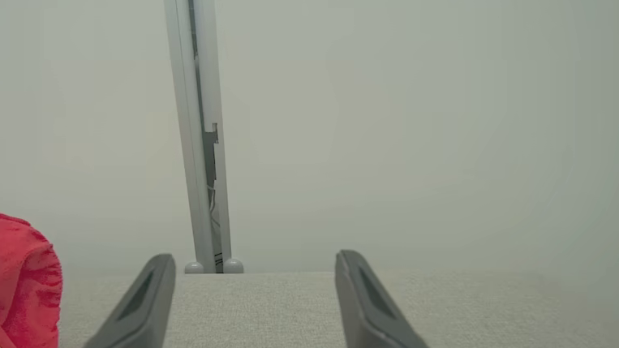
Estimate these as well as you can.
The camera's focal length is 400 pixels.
closer one? the point at (36, 264) / the point at (105, 104)

the point at (36, 264)

closer one? the point at (534, 187) / the point at (282, 334)

the point at (282, 334)

Tell me the distance from the viewpoint to the point at (236, 219).

about 72.6 cm

What distance separates the point at (368, 47) from the camera?

about 67.0 cm

Say the depth of the point at (105, 194).

about 67.7 cm

What's the straight distance from the point at (282, 334) over to the point at (534, 187)?

about 59.5 cm

